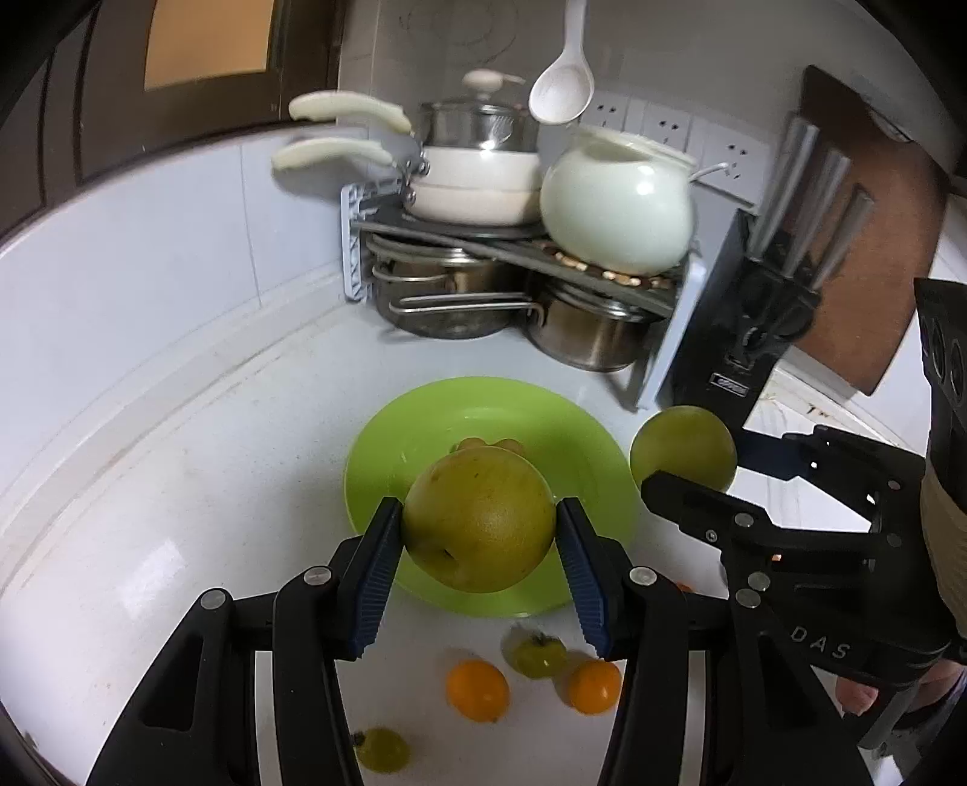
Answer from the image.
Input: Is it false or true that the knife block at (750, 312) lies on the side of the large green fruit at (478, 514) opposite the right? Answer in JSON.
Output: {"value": "false"}
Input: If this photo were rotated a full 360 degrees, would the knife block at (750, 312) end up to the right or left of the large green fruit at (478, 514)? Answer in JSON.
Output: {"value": "right"}
